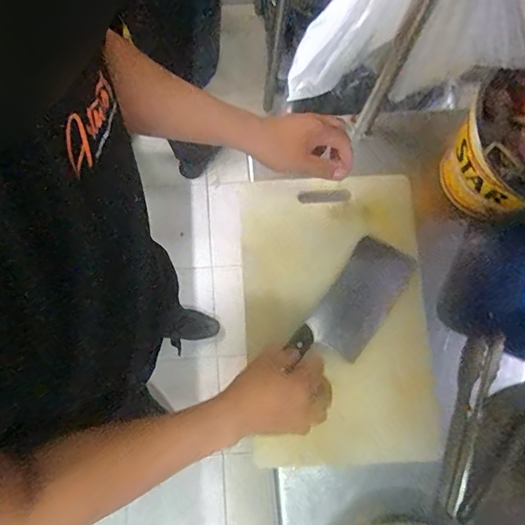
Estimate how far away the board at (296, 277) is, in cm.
62.7
